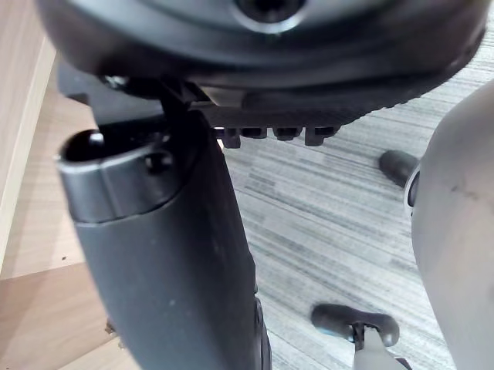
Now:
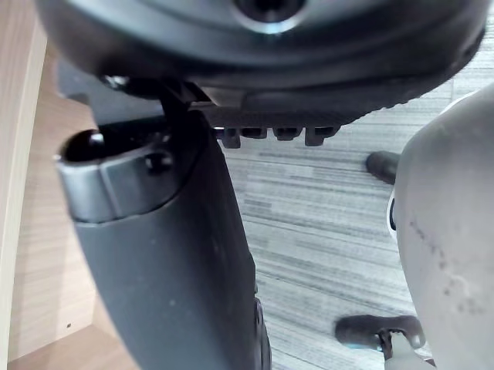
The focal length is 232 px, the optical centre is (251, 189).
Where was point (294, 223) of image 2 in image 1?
[294, 205]
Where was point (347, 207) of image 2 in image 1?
[350, 200]
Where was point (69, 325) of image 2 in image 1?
[64, 258]
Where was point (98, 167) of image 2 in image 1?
on the gripper
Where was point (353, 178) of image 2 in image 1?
[363, 172]
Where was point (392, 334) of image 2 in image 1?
[366, 328]
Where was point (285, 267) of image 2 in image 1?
[276, 245]
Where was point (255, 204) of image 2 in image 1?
[260, 180]
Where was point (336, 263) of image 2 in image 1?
[327, 252]
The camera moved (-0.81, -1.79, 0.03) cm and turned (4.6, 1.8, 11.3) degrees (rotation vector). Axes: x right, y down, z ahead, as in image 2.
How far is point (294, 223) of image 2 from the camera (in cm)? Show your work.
Same point in image 1: (294, 205)
Lens distortion: small
Without the rotation = (294, 205) rotated by (-4.6, -1.8, -11.3) degrees = (291, 216)
Parallax in y = 216 − 223 = -7 px, too small to triangulate
Estimated depth ≈ 61.6 cm
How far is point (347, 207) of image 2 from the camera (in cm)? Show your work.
Same point in image 1: (350, 200)
Lens distortion: small
Without the rotation = (350, 200) rotated by (-4.6, -1.8, -11.3) degrees = (344, 200)
Parallax in y = 200 − 207 = -7 px, too small to triangulate
Estimated depth ≈ 56.5 cm
